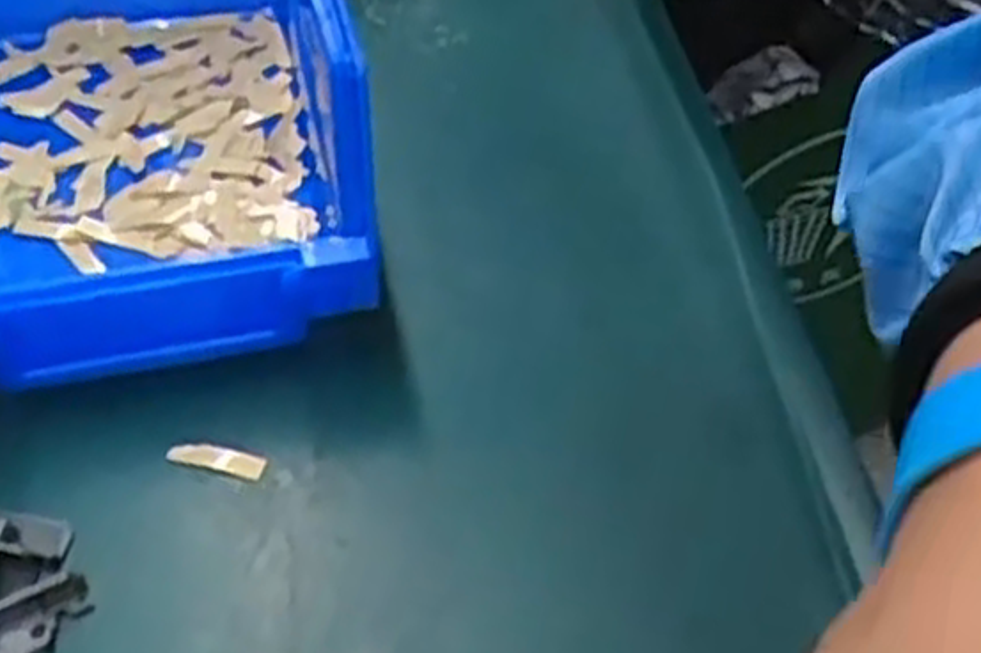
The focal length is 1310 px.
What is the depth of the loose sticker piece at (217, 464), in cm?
28.9
